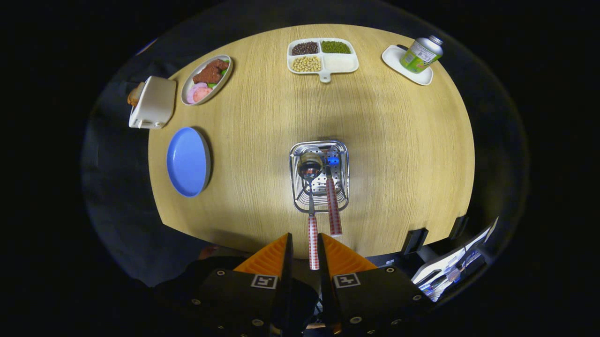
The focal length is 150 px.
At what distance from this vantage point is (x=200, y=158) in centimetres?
32.6

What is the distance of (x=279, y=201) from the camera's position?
31.0cm

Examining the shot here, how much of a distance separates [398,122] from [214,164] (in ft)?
1.374

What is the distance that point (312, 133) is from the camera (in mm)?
278

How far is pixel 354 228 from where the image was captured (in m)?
0.291

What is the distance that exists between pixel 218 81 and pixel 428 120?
52.0 cm

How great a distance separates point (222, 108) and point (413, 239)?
22.68 inches

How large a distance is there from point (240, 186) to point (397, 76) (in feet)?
1.502

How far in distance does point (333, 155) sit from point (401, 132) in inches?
5.88

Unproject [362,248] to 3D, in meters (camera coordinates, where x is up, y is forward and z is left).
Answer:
(-0.192, 0.294, -0.133)

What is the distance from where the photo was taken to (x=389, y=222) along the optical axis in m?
0.276

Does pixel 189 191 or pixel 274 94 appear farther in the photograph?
pixel 189 191

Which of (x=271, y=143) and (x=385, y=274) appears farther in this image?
(x=271, y=143)

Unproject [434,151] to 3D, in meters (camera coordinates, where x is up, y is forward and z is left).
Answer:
(0.056, 0.238, -0.282)

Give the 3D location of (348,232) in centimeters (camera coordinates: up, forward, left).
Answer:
(-14.1, 29.5, -9.3)

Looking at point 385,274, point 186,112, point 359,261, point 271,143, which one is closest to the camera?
point 385,274

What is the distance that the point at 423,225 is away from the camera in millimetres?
262

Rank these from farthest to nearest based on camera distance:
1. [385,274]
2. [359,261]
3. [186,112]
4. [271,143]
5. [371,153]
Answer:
[186,112] → [271,143] → [371,153] → [359,261] → [385,274]

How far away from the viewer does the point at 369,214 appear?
0.923 feet

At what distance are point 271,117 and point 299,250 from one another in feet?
1.133

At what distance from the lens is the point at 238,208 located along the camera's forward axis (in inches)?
13.09

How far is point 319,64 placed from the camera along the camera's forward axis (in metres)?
0.242

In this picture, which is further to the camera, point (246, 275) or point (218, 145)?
point (218, 145)
